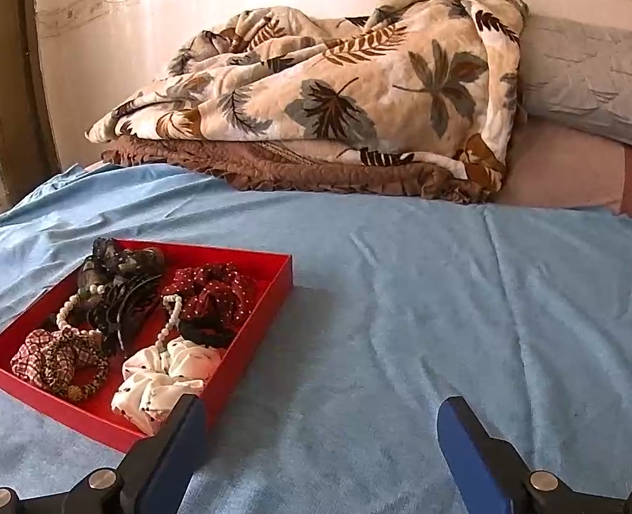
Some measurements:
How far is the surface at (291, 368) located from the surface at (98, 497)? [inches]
10 in.
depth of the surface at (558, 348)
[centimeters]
30 cm.
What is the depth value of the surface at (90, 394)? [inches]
10 in.
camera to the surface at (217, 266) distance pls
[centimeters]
37 cm.
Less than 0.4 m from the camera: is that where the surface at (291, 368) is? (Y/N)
Y.
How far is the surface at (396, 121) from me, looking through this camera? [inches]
23 in.
